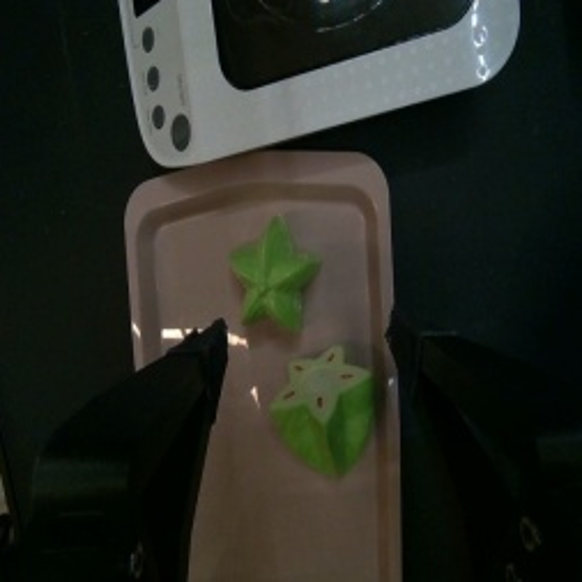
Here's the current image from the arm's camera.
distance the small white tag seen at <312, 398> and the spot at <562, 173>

No small white tag in view.

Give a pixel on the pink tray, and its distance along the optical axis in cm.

<203, 249>, 22.9 cm

